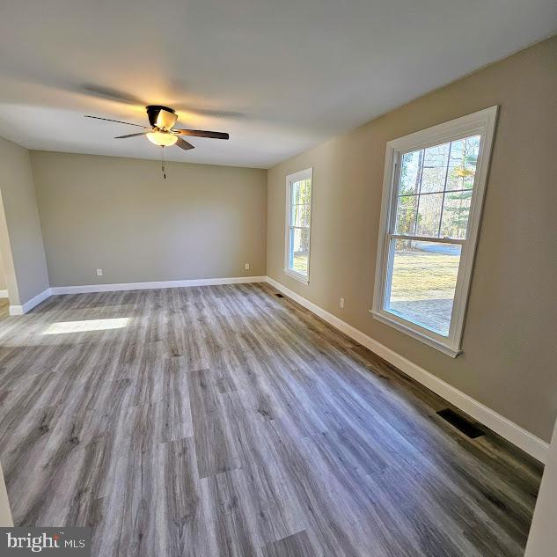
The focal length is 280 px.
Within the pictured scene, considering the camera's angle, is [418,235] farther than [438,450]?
Yes

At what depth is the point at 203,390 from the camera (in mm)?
2363

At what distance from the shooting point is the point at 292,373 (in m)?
2.65

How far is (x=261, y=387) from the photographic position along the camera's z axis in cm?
242

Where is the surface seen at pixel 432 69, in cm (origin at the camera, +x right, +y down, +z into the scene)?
(105, -143, 194)

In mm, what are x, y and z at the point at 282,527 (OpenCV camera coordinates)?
(16, 1154, 1314)

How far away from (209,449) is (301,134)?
133 inches

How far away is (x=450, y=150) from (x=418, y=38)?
88 centimetres

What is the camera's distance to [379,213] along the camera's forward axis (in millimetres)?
2902

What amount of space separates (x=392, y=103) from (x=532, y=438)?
270cm

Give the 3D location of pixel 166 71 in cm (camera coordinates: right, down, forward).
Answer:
(-80, -148, 203)

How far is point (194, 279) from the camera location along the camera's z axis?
5.84 meters

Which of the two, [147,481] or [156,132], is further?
[156,132]

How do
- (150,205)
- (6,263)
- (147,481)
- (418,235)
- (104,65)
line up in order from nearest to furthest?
1. (147,481)
2. (104,65)
3. (418,235)
4. (6,263)
5. (150,205)

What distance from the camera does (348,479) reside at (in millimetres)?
1570

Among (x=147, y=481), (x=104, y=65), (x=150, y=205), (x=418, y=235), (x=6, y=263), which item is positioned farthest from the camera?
(x=150, y=205)

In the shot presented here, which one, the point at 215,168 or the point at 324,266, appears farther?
the point at 215,168

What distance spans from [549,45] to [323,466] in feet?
8.88

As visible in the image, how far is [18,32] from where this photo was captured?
64.2 inches

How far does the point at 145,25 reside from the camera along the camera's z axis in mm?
1558

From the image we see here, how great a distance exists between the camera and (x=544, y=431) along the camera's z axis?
168 centimetres

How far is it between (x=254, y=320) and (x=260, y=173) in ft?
11.1

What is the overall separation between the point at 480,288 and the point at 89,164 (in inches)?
231
